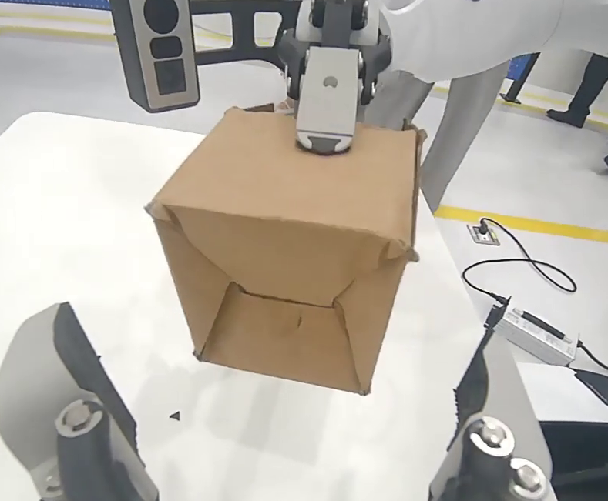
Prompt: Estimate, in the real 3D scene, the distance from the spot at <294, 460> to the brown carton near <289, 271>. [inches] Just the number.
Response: 7.5

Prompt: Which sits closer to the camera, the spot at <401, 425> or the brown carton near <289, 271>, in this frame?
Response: brown carton near <289, 271>

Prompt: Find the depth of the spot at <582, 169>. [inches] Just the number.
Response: 93.8

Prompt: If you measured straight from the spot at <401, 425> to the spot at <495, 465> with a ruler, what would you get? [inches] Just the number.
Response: 9.8

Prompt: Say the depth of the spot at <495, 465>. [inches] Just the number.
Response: 2.6

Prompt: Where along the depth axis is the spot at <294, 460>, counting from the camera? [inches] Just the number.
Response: 9.8

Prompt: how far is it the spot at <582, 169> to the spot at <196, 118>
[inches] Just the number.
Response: 91.5

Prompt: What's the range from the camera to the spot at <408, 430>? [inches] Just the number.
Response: 11.3

